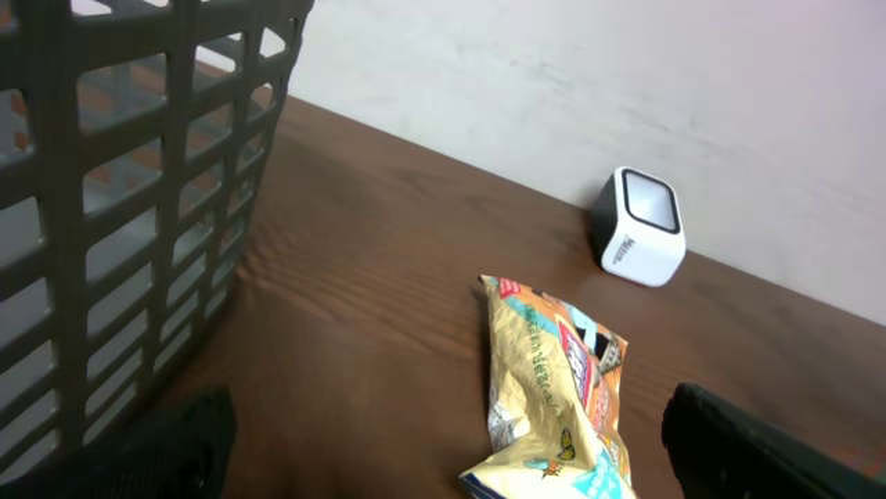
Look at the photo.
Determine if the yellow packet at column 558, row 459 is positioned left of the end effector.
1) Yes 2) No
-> 2
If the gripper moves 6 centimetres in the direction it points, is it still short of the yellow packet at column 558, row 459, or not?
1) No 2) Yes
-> 2
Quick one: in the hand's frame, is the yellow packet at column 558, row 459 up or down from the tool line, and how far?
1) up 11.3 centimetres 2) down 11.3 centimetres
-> 2
